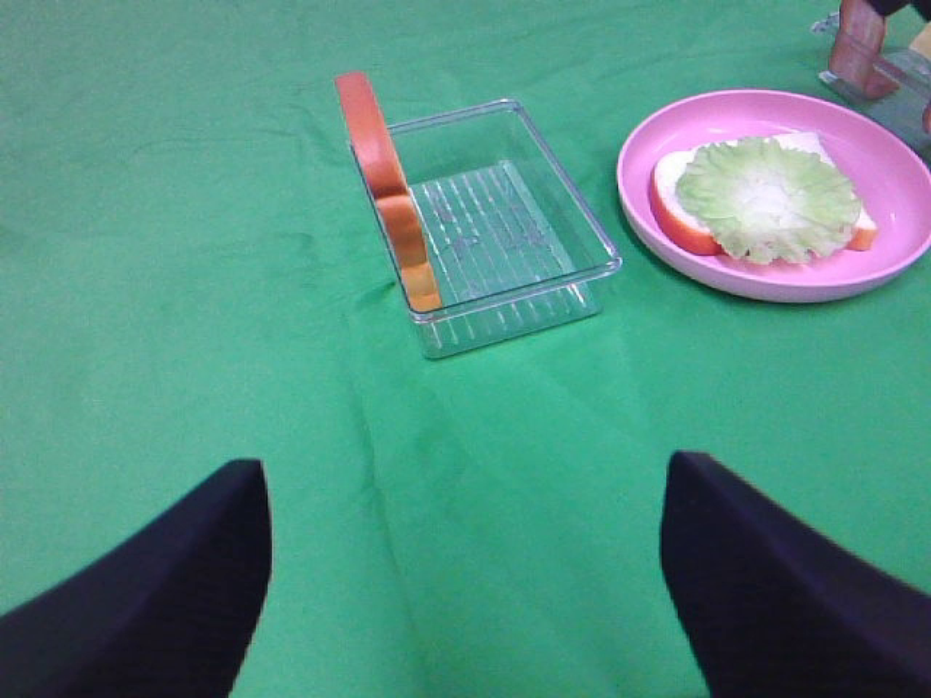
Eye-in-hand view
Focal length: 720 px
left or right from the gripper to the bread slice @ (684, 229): right
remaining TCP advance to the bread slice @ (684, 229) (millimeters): 369
